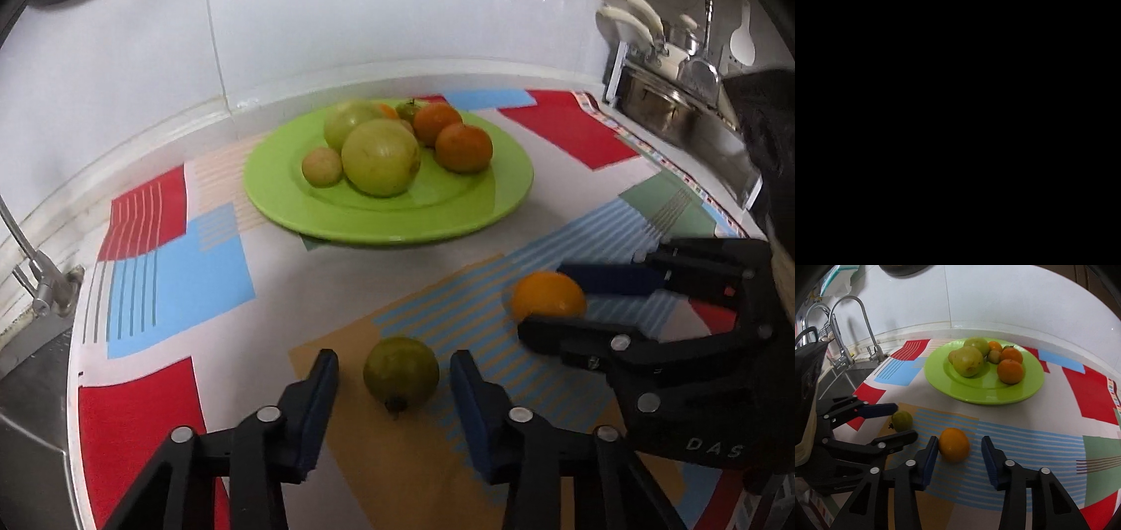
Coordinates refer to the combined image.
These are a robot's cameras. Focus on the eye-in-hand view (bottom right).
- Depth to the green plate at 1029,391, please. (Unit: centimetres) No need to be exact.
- 16 centimetres
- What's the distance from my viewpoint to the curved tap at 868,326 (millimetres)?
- 237 millimetres
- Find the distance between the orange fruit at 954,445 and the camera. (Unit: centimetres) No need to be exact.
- 11 centimetres
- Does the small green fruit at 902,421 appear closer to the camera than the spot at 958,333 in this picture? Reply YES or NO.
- YES
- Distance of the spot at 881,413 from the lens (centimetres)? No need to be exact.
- 14 centimetres
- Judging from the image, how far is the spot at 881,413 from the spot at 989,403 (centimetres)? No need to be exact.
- 14 centimetres
